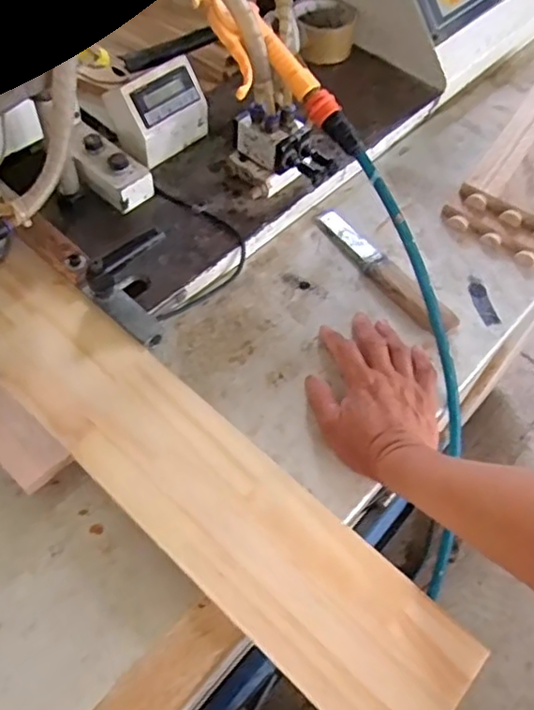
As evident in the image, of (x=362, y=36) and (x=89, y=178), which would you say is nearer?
(x=89, y=178)

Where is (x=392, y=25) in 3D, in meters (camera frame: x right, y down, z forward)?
(0.152, -0.402, 0.740)

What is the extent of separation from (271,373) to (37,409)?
0.198 metres

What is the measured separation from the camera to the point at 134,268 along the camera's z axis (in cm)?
57.3

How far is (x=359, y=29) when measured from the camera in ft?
2.536

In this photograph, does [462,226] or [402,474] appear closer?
[402,474]

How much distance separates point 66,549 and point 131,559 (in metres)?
0.049

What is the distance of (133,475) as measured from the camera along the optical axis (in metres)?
0.448

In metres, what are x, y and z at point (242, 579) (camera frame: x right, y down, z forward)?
(-0.017, 0.152, 0.417)

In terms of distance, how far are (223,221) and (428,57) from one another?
35.2cm

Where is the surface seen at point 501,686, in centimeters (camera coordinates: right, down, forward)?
(43.2, 61.1, 113.1)

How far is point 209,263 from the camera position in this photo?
1.897 ft

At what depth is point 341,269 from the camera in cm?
61.7

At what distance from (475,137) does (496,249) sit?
0.595 feet

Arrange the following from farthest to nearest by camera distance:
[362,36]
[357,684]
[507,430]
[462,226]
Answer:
[507,430]
[362,36]
[462,226]
[357,684]

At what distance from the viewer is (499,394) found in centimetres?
145.7

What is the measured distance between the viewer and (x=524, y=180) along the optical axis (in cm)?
66.7

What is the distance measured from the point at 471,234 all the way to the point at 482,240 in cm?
1.3

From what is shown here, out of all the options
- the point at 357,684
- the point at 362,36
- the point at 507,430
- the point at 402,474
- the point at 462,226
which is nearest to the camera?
the point at 357,684

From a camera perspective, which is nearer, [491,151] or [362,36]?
[491,151]

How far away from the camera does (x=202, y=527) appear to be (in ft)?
1.422

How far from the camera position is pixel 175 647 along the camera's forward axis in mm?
404

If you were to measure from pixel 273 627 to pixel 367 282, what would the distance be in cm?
33.8
